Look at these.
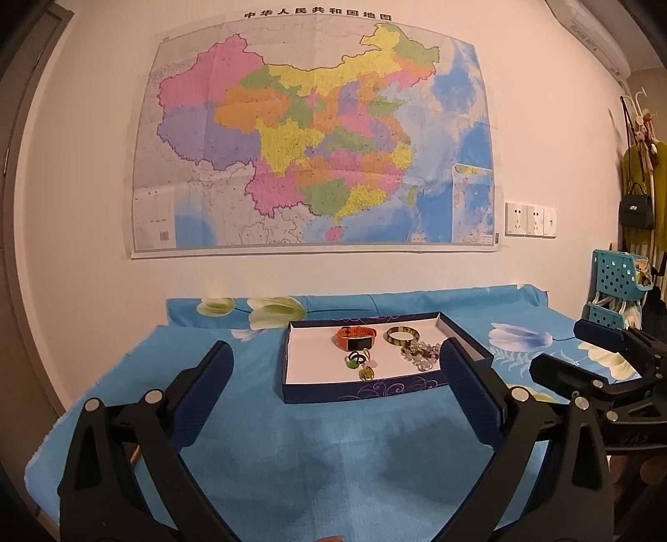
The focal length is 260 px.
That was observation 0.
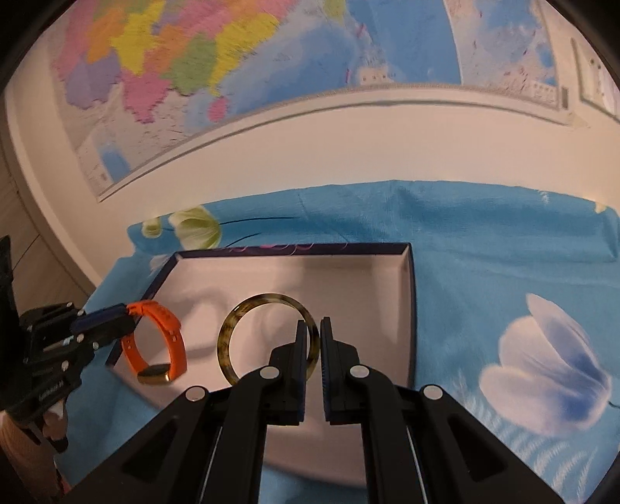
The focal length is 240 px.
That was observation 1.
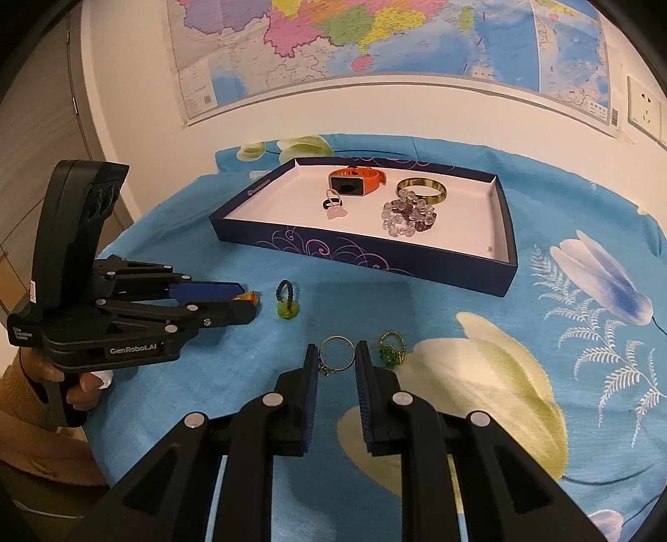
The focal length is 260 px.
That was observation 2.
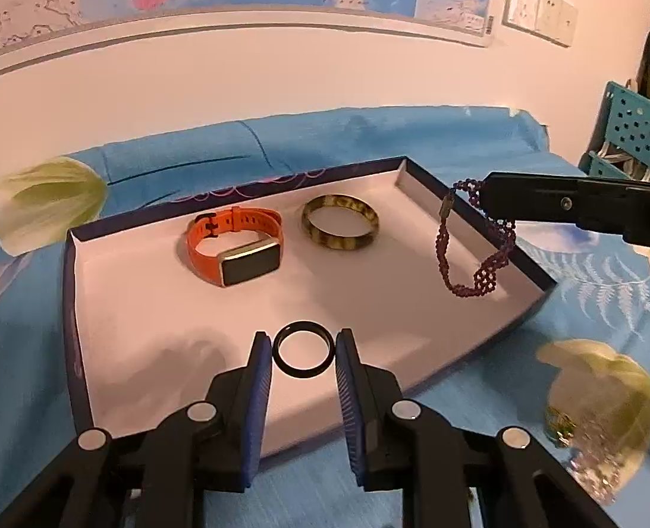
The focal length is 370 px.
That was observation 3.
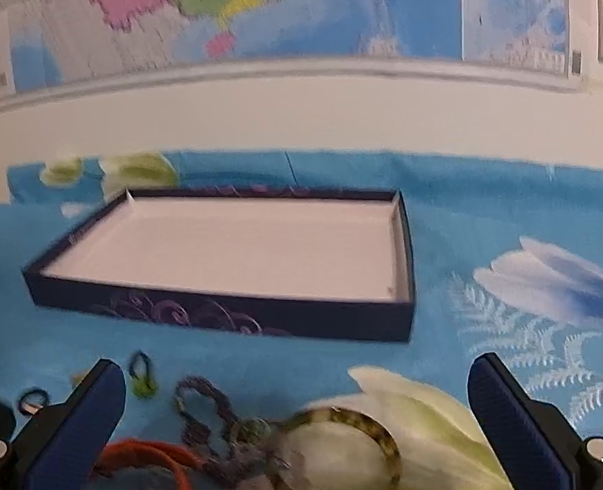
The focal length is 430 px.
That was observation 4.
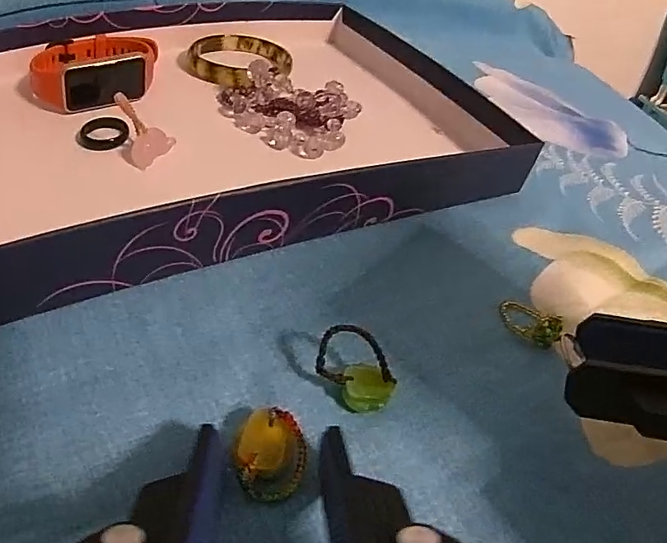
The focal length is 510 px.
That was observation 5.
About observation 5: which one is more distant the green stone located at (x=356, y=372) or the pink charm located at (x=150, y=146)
pink charm
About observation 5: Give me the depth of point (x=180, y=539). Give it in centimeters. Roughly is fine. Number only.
7
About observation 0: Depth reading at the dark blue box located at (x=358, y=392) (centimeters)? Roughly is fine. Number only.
29
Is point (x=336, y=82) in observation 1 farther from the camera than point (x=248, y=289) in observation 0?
no
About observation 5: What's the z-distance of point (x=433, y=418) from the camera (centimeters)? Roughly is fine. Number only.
15
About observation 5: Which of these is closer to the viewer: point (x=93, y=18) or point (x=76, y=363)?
point (x=76, y=363)
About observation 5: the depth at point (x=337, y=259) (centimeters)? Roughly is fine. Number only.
18
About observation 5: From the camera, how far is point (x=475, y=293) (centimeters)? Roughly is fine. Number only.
19
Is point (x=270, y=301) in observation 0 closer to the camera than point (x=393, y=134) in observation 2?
no
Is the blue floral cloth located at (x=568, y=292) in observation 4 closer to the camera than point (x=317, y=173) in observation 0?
yes
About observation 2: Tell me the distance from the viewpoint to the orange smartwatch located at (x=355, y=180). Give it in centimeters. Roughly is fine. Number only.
28
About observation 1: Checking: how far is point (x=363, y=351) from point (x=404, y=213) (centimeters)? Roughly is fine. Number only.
16
